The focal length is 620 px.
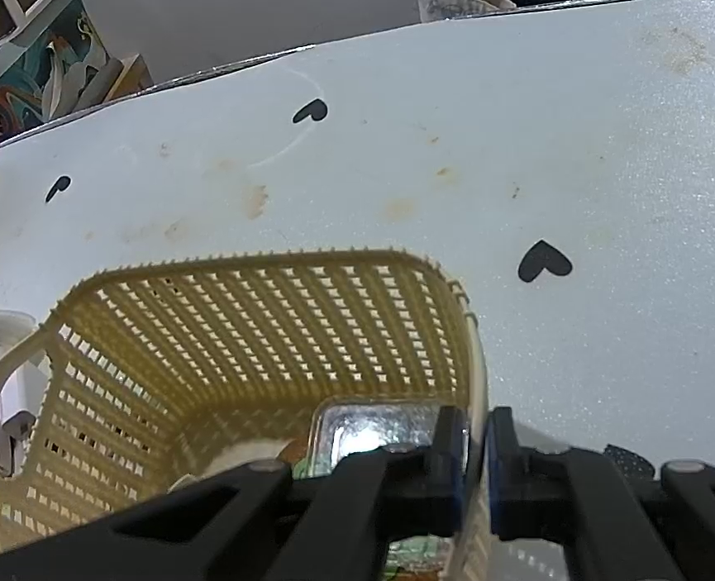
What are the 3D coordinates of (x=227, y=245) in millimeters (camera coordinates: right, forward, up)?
(-84, 391, 28)

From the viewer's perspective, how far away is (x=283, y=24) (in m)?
1.137

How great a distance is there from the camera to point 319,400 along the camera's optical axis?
29.0cm

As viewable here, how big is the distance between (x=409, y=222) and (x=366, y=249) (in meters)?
0.153

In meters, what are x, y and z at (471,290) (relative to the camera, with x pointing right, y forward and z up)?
(0.058, 0.308, 0.000)

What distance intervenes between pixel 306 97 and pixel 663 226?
28.9 centimetres

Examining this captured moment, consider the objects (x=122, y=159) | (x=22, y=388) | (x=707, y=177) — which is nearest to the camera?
(x=707, y=177)

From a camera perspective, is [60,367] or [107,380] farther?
[107,380]

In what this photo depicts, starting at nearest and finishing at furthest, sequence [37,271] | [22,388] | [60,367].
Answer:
[60,367]
[22,388]
[37,271]

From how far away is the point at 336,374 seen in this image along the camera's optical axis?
25.7cm

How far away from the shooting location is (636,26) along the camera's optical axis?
0.393 meters

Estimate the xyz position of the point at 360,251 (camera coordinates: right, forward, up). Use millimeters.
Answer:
(1, 203, 13)

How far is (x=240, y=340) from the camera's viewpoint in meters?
0.255

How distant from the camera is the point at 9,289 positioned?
18.10 inches

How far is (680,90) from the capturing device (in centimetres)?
34.2

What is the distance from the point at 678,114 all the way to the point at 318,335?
0.263 meters

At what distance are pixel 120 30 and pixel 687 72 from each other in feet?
3.930

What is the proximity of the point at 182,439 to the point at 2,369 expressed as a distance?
0.389ft

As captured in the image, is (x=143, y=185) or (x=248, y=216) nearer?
(x=248, y=216)

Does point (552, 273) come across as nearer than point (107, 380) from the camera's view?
No

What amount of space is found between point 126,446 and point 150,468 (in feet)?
0.062

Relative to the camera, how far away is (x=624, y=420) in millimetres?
241

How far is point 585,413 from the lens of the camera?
0.819 ft
